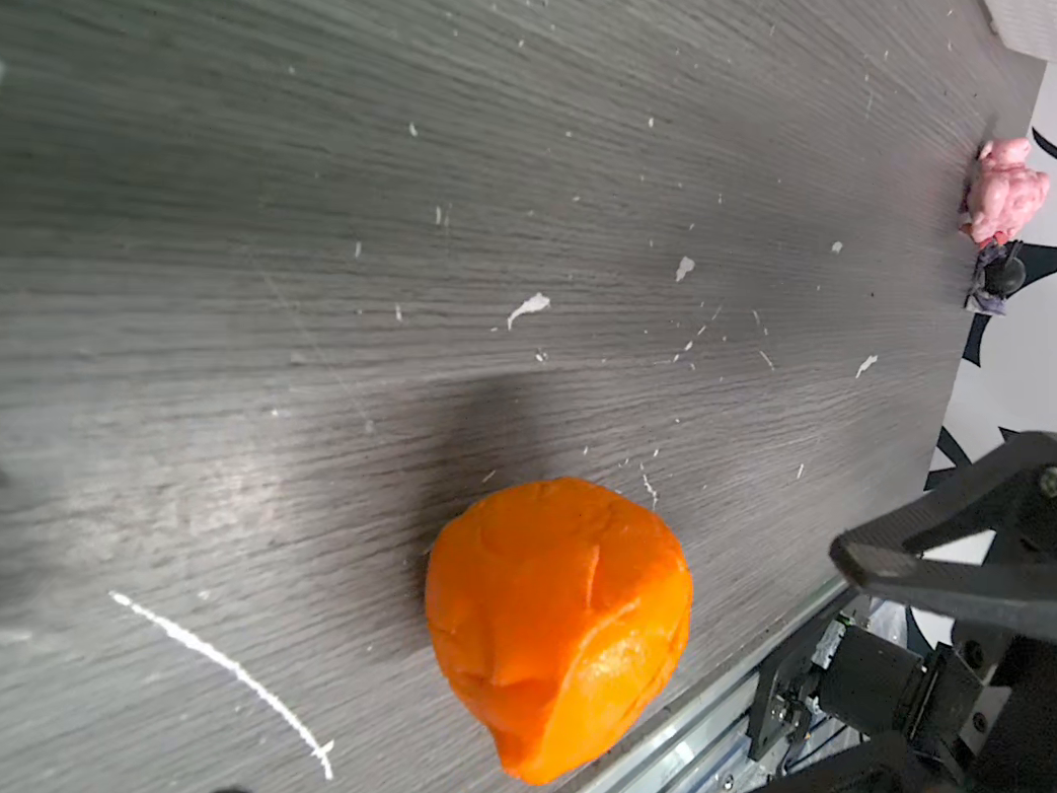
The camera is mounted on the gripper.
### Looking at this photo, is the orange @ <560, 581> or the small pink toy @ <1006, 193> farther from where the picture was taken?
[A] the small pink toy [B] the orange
[A] the small pink toy

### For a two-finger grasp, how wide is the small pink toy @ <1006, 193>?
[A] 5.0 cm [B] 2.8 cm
[A] 5.0 cm

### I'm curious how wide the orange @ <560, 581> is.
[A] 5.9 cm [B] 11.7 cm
[A] 5.9 cm

